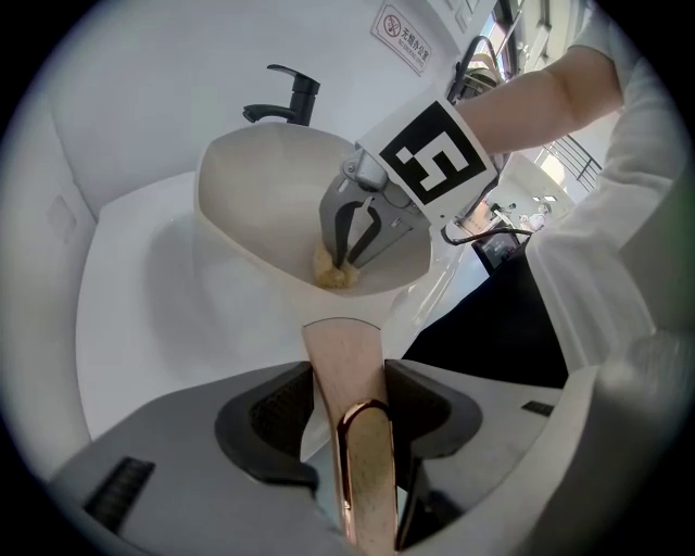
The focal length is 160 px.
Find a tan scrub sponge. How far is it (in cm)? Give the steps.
Location: (329, 277)
Opposite edges: (314, 259), (350, 287)
Apparent span = √((350 − 314)² + (287 − 259)²) = 46 px
Actual span ≈ 5.6 cm
Depth = focal length × actual span / apparent span = 160 × 5.6 / 46 = 19.5 cm
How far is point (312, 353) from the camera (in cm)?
8.6
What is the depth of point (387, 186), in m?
0.124
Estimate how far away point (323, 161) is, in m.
0.272
